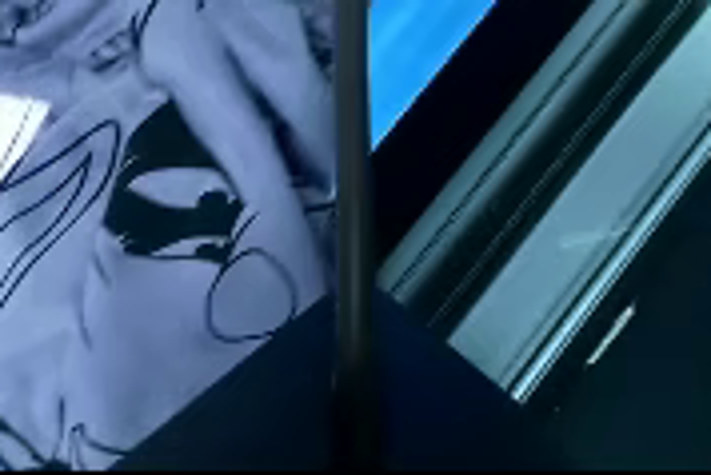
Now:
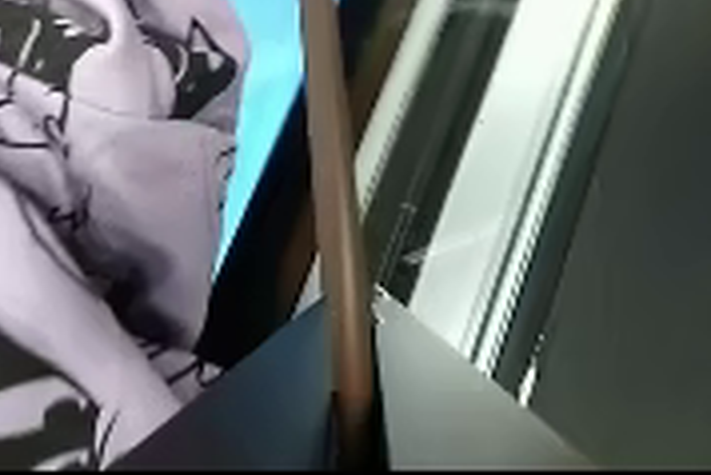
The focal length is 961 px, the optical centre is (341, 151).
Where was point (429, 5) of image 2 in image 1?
out of view
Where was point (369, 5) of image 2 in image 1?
out of view
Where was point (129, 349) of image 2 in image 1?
[277, 173]
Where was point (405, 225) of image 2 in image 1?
[545, 158]
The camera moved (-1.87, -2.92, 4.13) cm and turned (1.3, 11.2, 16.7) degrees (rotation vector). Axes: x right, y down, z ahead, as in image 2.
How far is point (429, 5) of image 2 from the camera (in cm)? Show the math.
Match in image 1: out of view, so can't triangulate
Depth by eye ≈ 38.7 cm
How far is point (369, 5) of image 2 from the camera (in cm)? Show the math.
Match in image 1: out of view, so can't triangulate
Depth by eye ≈ 38.1 cm
